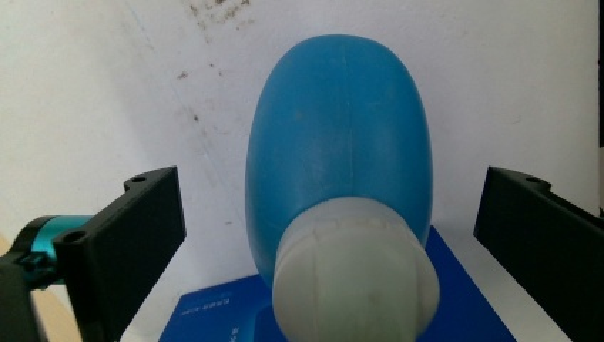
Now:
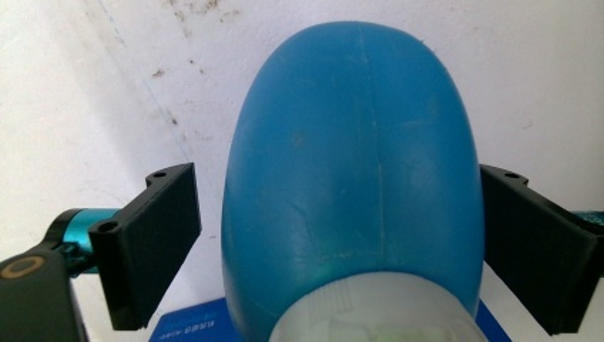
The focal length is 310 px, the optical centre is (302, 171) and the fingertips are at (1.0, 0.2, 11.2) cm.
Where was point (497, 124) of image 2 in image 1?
[488, 120]
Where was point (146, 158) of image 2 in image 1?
[170, 151]
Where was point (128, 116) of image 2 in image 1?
[156, 113]
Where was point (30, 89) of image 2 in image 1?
[73, 90]
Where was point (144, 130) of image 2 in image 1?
[169, 126]
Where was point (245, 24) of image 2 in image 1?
[259, 32]
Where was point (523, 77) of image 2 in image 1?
[510, 76]
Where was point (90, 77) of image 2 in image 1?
[123, 79]
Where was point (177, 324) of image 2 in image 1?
[196, 302]
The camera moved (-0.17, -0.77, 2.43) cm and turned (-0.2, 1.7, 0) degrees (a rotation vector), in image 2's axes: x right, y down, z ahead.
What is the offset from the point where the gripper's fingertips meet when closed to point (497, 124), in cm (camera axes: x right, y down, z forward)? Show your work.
Same point in image 1: (488, 120)
Lens distortion: small
Corrected for the turn = (488, 120) rotated by (0.2, -1.7, 0) degrees = (476, 120)
Disparity in x = 476 - 497 = -21 px
Pixels from centre = 476 - 302 = 174 px
Depth = (focal length * move right - pixels from centre * move ahead) / disparity = (310 * (-0.17) - 174 * 2.43) / (-21) = (-52.7 - 422.82) / (-21) = -475.52 / (-21) = 22.6 cm
Right of the camera: about 14.4 cm
Down from the camera: about -3.4 cm
Offset = (right, down, depth) - fingertips = (14.4, -3.4, 22.6) - (1.0, 0.2, 11.2) = (13.4, -3.6, 11.4) cm
Between the fingers? no
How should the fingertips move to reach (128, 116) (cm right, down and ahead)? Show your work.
Same point in image 1: (156, 113)
Lens distortion: small
Corrected for the turn = (156, 113) rotated by (0.2, -1.7, 0) degrees = (144, 111)
Disparity in x = 144 - 128 = 16 px
Pixels from centre = 144 - 302 = -158 px
Depth = (focal length * move right - pixels from centre * move ahead) / disparity = (310 * (-0.17) - (-158) * 2.43) / 16 = (-52.7 - (-383.94)) / 16 = 331.24 / 16 = 20.7 cm
Right of the camera = (x - centre x) * depth / focal length = (128 - 302) * 20.7 / 310 = -11.6 cm
Down from the camera = (y - centre y) * depth / focal length = (116 - 171) * 20.7 / 310 = -3.7 cm
Offset = (right, down, depth) - fingertips = (-11.6, -3.7, 20.7) - (1.0, 0.2, 11.2) = (-12.6, -3.9, 9.5) cm
Between the fingers? no
